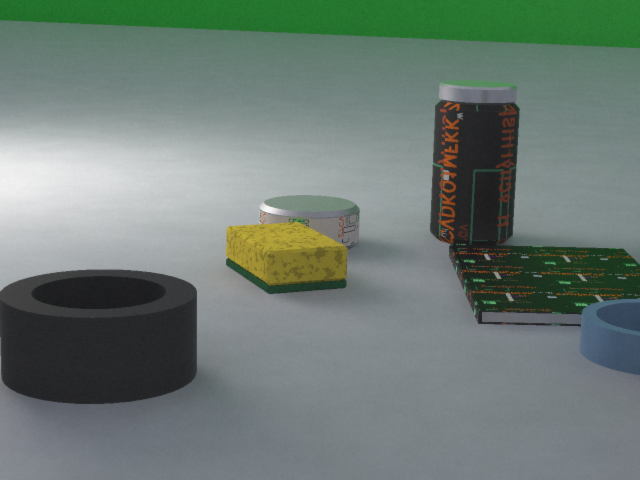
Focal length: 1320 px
Query: Camera distance of the book at (542, 281)? In centimetres, please. Tell me briefly.
Result: Somewhere near 96.9cm.
Query: distance from camera to the sponge at (286, 257)? In centimetres, please. Tell me briefly.
Result: 94.9cm from the camera.
Query: In three-dimensional space, how far apart are the sponge at (286, 257) and the book at (542, 281)? In centimetres, please. Tell me briefly.
Result: Best guess: 18.9cm.
Query: Tell me whether pixel (455, 119) is closer to the camera than pixel (47, 306).
Result: no
Query: At what distance from the camera does the jar at (474, 162) appear? In centimetres, please. Tell me briefly.
Result: 110.8cm from the camera.
